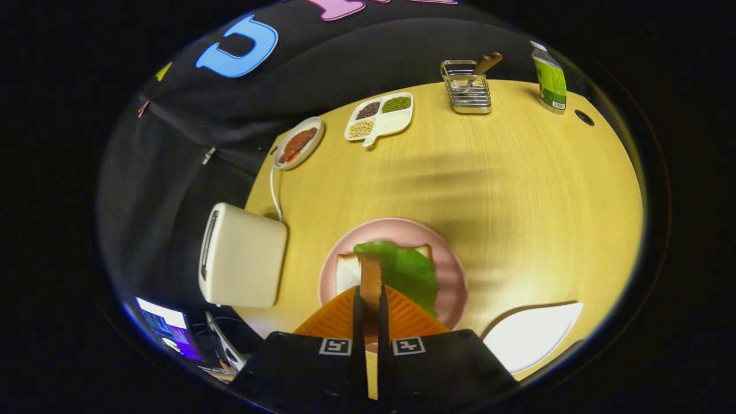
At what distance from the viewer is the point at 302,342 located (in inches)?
2.38

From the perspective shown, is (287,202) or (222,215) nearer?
(222,215)

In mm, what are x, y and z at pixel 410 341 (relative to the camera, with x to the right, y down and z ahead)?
(17, 65, 64)

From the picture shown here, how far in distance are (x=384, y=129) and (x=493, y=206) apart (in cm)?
25.6

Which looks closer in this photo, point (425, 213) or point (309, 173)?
point (425, 213)

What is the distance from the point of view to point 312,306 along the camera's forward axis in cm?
28.5

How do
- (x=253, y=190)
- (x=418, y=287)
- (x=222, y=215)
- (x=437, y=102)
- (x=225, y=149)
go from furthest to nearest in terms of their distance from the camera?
(x=225, y=149)
(x=253, y=190)
(x=437, y=102)
(x=222, y=215)
(x=418, y=287)

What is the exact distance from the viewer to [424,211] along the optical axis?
25.0cm

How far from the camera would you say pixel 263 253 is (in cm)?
31.2

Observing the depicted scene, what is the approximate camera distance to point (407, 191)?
27.6 cm

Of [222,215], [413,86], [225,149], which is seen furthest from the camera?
[225,149]

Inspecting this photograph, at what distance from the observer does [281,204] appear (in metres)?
0.443

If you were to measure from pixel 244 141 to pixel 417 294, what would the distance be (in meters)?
1.038

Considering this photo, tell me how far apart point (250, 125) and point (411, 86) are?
2.357 ft

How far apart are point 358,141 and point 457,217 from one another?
282 mm

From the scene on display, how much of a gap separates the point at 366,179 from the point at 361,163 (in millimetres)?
50

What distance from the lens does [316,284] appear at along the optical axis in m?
0.298

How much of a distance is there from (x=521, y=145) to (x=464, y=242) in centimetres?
19.0

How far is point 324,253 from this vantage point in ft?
1.031

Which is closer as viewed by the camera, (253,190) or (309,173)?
(309,173)

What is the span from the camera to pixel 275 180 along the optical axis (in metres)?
0.512

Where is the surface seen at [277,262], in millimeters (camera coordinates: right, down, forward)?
(-191, 111, 335)

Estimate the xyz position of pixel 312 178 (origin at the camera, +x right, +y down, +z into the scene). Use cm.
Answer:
(-13.9, -9.5, 41.5)
